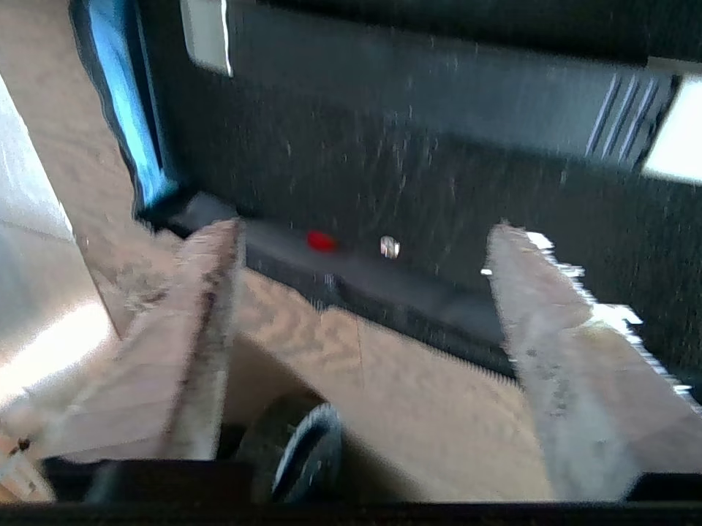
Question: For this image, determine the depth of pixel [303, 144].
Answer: 18.9cm.

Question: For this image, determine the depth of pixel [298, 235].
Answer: 22.1cm.

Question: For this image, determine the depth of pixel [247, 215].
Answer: 22.9cm.

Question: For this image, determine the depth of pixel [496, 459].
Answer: 45.1cm.

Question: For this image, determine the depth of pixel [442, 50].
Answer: 14.0cm.

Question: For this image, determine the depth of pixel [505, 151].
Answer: 15.6cm.

